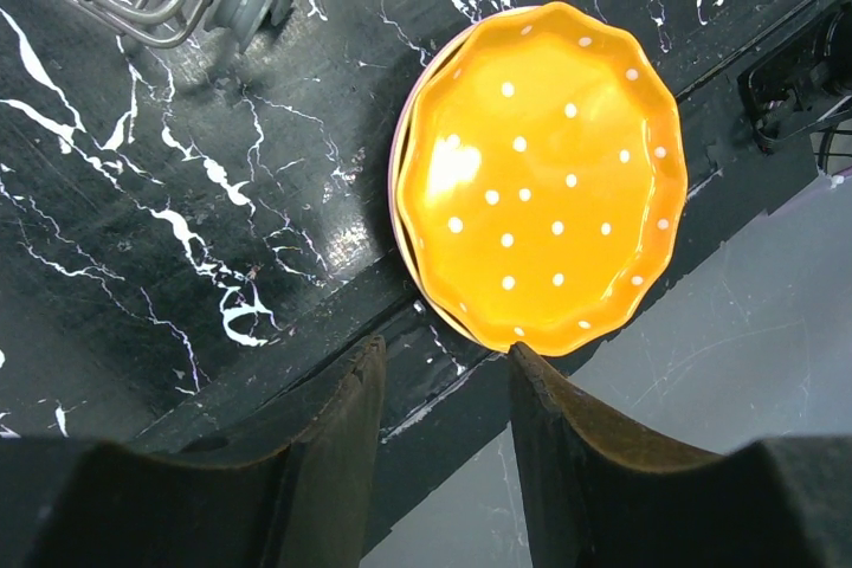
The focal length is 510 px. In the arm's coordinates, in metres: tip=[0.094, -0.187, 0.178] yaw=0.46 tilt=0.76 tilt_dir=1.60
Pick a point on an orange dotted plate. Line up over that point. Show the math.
Orange dotted plate: pixel (544, 178)
Where the gripper would land: (342, 266)
Error right in the image ~ 0.116 m
Error up in the image ~ 0.051 m
Image right, in the arm's axes = (cos(yaw), sin(yaw)) = (cos(0.46), sin(0.46)) = (0.896, 0.444)
Image up, in the arm's axes = (-sin(yaw), cos(yaw)) = (-0.444, 0.896)
Move = error right * image right + error up * image up = 0.116 * (0.896, 0.444) + 0.051 * (-0.444, 0.896) = (0.081, 0.097) m
Goal = tip + move = (0.094, -0.187) + (0.081, 0.097) = (0.175, -0.090) m
Distance to move = sqrt(0.081**2 + 0.097**2) = 0.126 m
Lined up already (within 0.02 m)? 0.126 >= 0.02, so no
